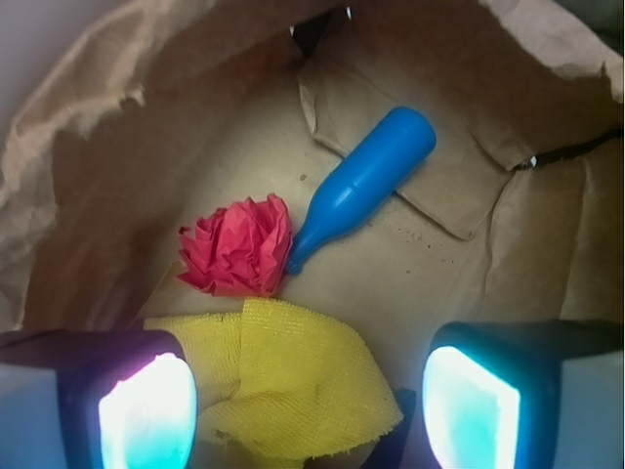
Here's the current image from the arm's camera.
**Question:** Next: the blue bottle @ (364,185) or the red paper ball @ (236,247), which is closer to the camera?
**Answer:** red paper ball

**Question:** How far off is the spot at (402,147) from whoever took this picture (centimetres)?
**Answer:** 17.6

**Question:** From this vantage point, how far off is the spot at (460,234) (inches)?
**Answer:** 8.1

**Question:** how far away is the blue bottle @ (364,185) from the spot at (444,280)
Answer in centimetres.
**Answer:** 8.2

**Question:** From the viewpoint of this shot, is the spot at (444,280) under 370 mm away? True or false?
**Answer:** True.

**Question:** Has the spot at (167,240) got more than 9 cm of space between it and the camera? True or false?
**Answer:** True.

